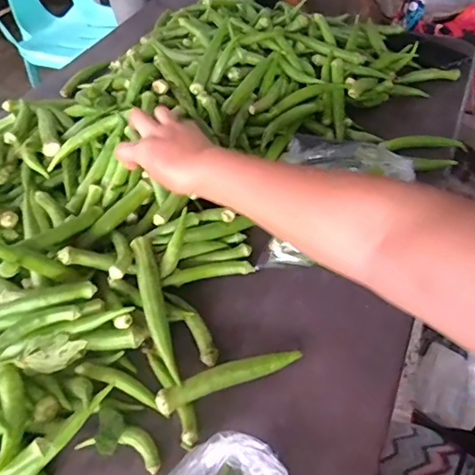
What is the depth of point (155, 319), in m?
0.49
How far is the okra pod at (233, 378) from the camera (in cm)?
45.9
